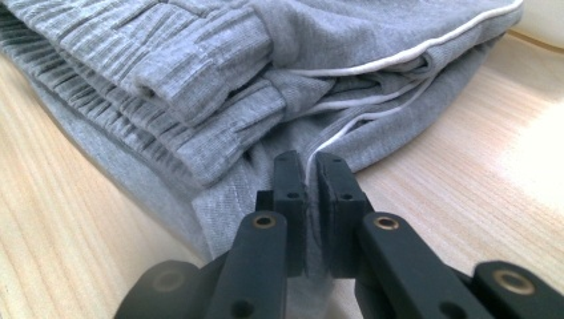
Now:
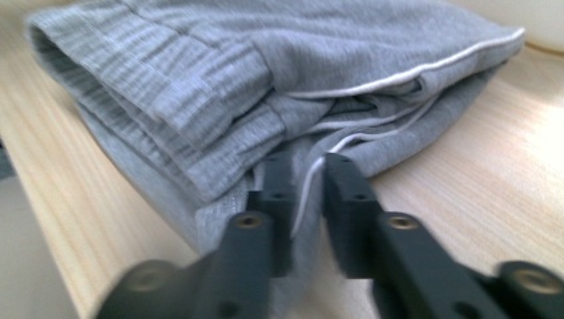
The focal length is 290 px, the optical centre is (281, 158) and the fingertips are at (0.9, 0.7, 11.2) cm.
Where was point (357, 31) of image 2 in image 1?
[354, 7]
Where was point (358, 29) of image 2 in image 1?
[356, 6]
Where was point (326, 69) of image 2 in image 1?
[329, 45]
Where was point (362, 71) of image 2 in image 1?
[366, 48]
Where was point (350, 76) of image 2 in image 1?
[353, 54]
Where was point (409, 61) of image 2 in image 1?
[414, 37]
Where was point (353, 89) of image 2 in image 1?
[356, 68]
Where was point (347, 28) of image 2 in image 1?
[346, 4]
